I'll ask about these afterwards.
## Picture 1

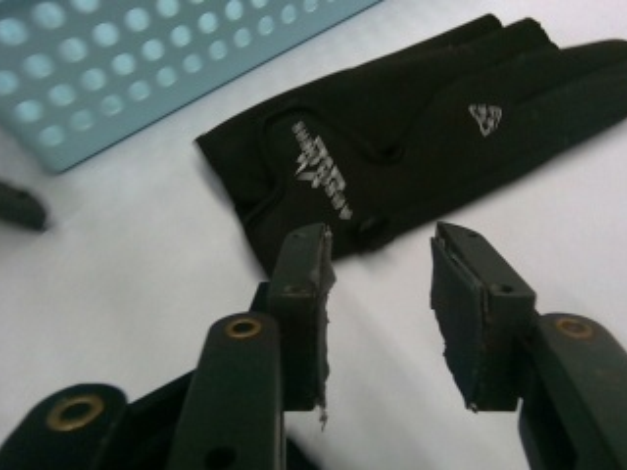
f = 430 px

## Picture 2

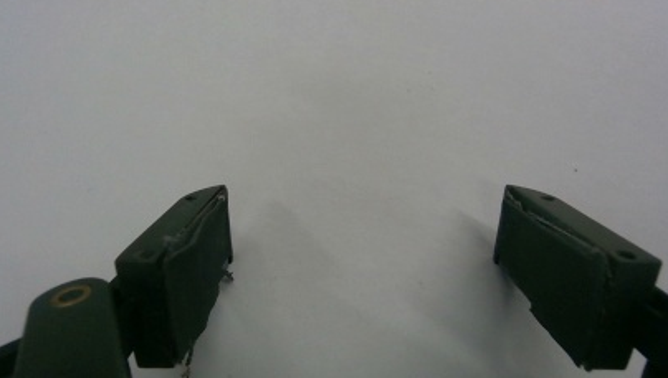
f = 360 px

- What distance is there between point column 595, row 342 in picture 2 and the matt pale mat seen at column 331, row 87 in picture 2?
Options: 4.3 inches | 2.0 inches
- 4.3 inches
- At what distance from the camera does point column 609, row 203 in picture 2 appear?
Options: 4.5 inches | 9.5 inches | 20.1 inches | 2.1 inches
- 4.5 inches
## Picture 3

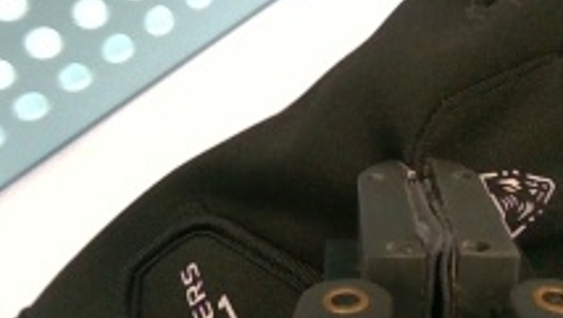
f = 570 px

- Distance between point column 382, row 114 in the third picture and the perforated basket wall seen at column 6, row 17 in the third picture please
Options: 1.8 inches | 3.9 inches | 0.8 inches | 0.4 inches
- 3.9 inches
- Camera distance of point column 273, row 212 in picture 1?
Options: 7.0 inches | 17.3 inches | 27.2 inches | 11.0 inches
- 7.0 inches
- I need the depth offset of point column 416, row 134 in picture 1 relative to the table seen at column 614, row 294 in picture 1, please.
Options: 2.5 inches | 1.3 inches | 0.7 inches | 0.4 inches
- 1.3 inches
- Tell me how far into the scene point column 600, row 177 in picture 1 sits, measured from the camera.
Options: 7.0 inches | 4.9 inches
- 7.0 inches
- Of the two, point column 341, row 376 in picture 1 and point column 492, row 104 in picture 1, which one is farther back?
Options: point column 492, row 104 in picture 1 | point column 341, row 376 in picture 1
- point column 492, row 104 in picture 1
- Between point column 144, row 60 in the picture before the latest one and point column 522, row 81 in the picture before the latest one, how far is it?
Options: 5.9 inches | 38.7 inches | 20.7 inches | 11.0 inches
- 5.9 inches
